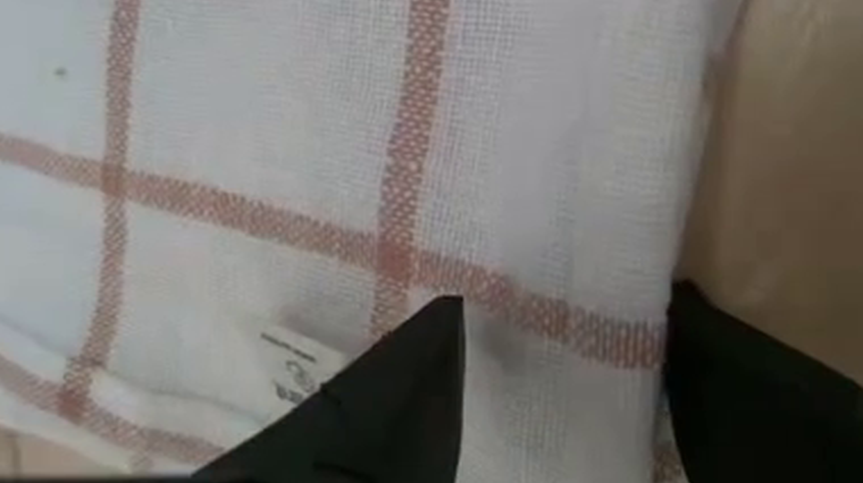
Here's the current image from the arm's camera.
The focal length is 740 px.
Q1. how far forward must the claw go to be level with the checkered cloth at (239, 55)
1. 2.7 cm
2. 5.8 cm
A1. 1. 2.7 cm

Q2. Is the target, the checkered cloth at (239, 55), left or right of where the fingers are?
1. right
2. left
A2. 2. left

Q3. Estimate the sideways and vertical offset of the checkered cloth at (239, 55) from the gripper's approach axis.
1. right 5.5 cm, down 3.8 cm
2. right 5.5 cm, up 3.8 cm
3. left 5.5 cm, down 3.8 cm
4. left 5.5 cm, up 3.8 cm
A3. 4. left 5.5 cm, up 3.8 cm

